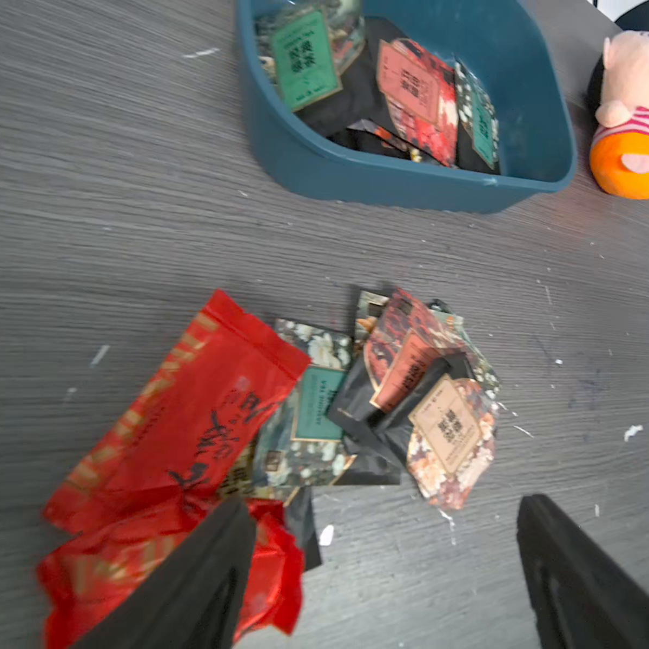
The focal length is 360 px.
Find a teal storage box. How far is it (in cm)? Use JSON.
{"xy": [485, 32], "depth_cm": 30.1}
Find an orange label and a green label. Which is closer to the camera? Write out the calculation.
Orange label: pixel (406, 82), depth ≈ 23.4 cm
Green label: pixel (305, 73), depth ≈ 20.4 cm
Comparison: 20.4 < 23.4
Closer: green label
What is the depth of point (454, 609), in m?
0.22
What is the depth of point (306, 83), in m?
0.20
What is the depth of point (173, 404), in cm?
15.4
